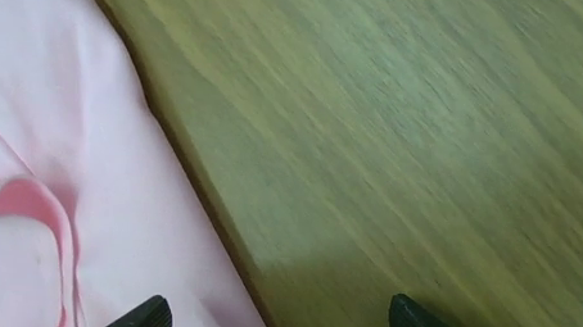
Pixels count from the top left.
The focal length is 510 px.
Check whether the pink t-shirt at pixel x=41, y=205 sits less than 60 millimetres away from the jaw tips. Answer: no
